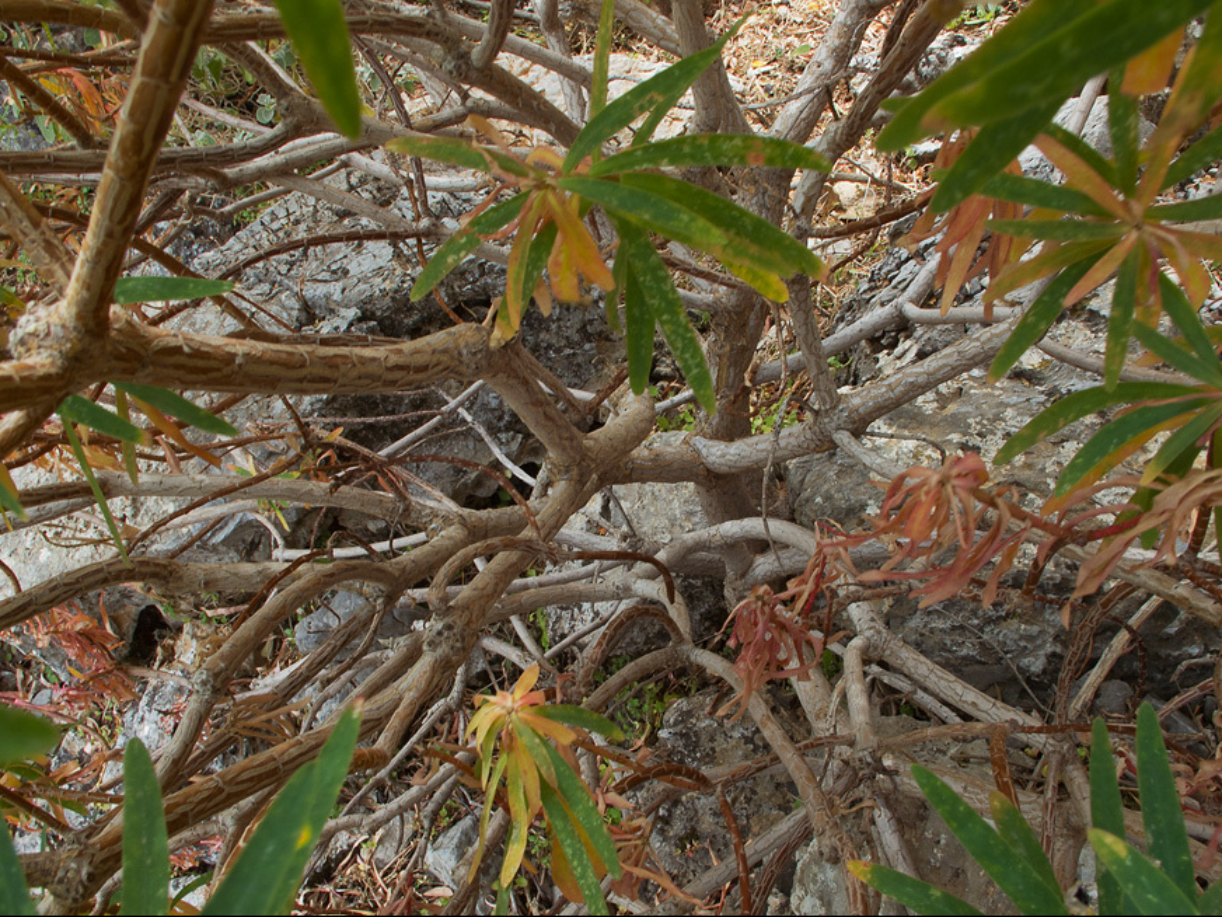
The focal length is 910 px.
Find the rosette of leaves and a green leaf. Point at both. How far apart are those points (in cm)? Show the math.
Rosette of leaves: pixel (628, 212), depth ≈ 23.0 cm
Green leaf: pixel (712, 154), depth ≈ 23.8 cm
Difference in the image plane ≈ 2.8 cm
Depth difference = 23.8 − 23.0 = 0.8 cm
Straight-line distance = √(difference in the image plane² + depth difference²) = √(2.8² + 0.8²) = 2.9 cm
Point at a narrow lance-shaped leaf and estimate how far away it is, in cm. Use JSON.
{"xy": [1082, 410], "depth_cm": 25.7}
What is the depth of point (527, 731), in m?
0.290
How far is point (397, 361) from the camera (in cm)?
29.8
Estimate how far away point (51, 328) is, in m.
0.214
